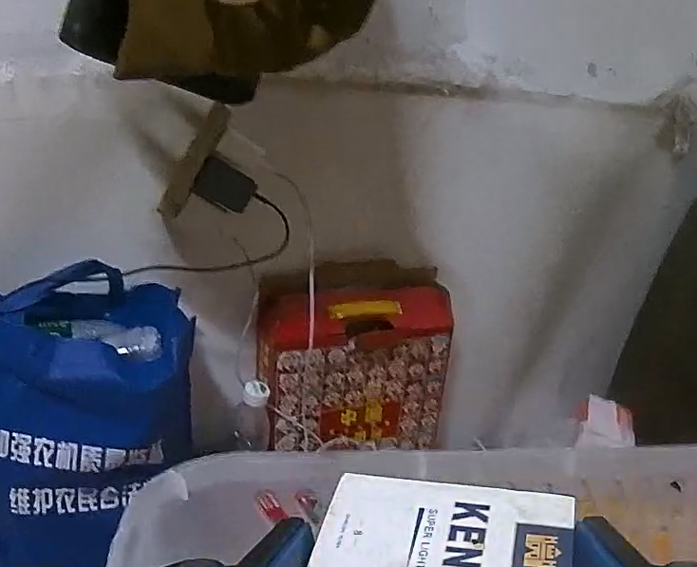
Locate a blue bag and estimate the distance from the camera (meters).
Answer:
(75, 419), 0.661 meters

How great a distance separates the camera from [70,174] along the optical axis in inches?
28.70

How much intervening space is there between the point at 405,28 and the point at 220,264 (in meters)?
0.368

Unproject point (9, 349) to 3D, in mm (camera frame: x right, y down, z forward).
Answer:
(-341, 57, 648)

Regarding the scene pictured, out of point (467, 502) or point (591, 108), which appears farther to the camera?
point (591, 108)

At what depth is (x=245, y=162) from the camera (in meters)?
0.782

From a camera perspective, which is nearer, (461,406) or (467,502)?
(467,502)

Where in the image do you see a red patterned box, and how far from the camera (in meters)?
(358,356), 0.914 meters

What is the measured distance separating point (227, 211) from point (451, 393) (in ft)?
1.577

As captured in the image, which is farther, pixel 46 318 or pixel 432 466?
pixel 46 318

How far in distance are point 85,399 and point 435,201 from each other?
0.524 meters

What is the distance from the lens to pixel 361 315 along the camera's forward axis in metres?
0.920

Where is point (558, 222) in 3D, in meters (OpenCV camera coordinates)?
(0.320, -0.097, 1.053)

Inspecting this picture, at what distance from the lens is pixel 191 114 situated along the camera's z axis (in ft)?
2.521

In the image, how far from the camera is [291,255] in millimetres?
884

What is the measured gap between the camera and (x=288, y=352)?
34.28 inches

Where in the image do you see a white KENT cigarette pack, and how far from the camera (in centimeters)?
(443,558), 12.4 centimeters

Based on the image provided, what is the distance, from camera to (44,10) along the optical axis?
66.2 centimetres

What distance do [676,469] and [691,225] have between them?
966 millimetres

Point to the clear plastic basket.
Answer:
(680, 477)

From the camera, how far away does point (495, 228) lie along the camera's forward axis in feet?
3.300
